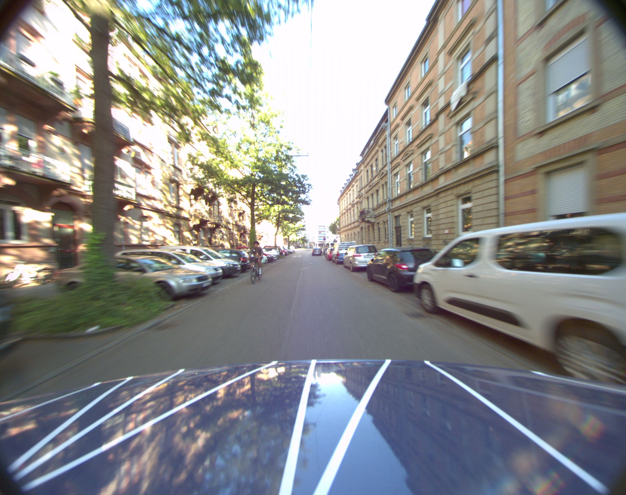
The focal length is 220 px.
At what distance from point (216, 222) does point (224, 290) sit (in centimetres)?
1923

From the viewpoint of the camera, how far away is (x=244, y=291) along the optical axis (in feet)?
29.1

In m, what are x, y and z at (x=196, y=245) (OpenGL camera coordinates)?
(-12.75, 0.52, -23.90)

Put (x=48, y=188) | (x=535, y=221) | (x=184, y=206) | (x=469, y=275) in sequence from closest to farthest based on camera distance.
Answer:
(x=469, y=275) → (x=535, y=221) → (x=48, y=188) → (x=184, y=206)

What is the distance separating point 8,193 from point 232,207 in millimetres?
26244

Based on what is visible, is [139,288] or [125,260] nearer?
[139,288]

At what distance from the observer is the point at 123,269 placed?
708 cm

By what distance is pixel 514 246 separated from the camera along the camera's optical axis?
3006 millimetres

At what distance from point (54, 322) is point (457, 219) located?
14742mm

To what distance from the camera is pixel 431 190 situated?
14.0 meters

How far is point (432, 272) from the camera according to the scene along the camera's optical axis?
15.5ft

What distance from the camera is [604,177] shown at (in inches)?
233

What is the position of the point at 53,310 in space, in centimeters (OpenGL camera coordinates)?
(-591, -138, -498)

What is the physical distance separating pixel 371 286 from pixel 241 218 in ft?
117

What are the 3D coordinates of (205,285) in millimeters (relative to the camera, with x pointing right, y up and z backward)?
(-3656, -1195, -7392)

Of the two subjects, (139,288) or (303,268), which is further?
(303,268)

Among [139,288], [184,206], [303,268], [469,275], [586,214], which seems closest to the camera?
[469,275]

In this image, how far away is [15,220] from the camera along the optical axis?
953 cm

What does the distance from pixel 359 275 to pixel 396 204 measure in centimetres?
1038

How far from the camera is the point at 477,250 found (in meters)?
3.56

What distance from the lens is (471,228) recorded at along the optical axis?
444 inches

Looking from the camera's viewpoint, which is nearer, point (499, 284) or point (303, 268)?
point (499, 284)

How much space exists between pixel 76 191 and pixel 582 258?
18.6m
